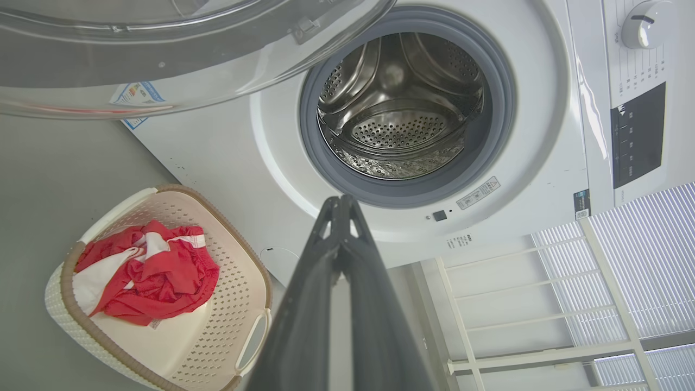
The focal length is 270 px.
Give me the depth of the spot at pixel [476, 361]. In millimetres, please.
Depth: 1501 millimetres.
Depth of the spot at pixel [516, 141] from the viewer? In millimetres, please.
Roughly 427 millimetres.
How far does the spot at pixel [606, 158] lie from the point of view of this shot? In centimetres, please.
Approximately 41.1 centimetres.
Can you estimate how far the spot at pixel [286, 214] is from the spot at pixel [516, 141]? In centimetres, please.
Just about 44.9 centimetres.
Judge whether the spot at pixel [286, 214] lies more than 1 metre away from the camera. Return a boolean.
false
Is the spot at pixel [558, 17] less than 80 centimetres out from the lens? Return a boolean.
true
